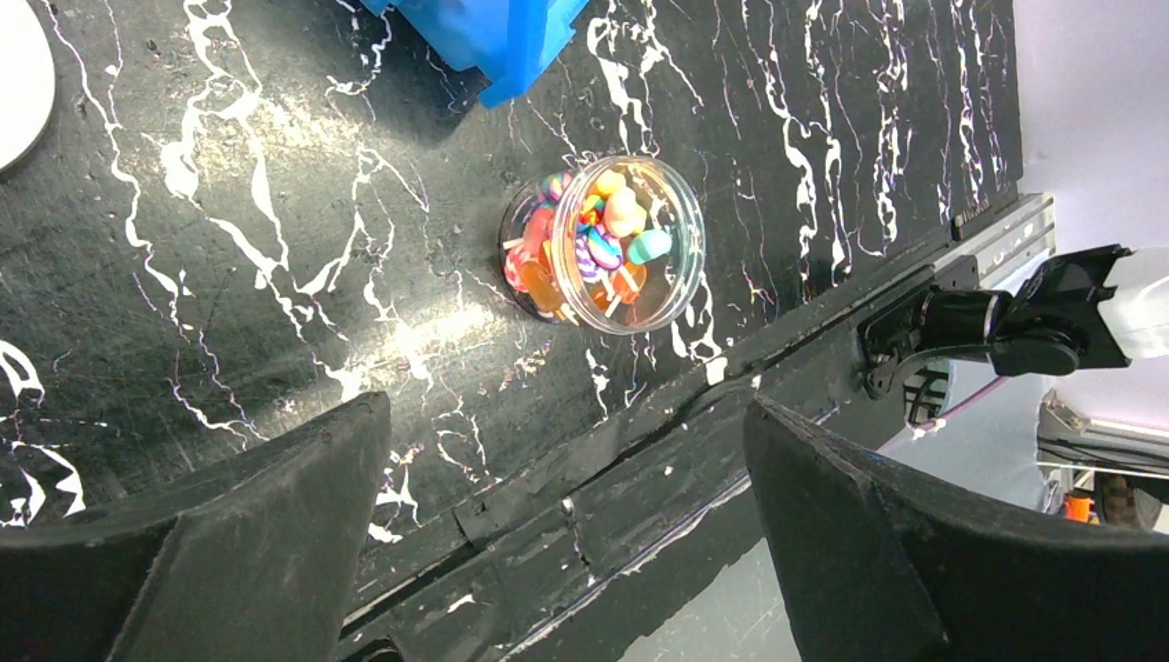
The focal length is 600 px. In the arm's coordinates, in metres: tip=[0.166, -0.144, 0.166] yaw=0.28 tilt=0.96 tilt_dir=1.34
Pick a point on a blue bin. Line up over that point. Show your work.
Blue bin: pixel (505, 37)
Where the gripper would land: (380, 352)
Error right in the image ≈ 0.032 m
Error up in the image ≈ 0.127 m
Image right, in the arm's axes = (cos(yaw), sin(yaw)) = (cos(0.28), sin(0.28)) = (0.961, 0.276)
Image up, in the arm's axes = (-sin(yaw), cos(yaw)) = (-0.276, 0.961)
Move = error right * image right + error up * image up = 0.032 * (0.961, 0.276) + 0.127 * (-0.276, 0.961) = (-0.004, 0.131) m
New position = tip + move = (0.166, -0.144) + (-0.004, 0.131) = (0.162, -0.013) m
Length of the move = sqrt((-0.004)^2 + 0.131^2) = 0.131 m
Lined up before moving (within 0.02 m)? 0.131 >= 0.02, so no
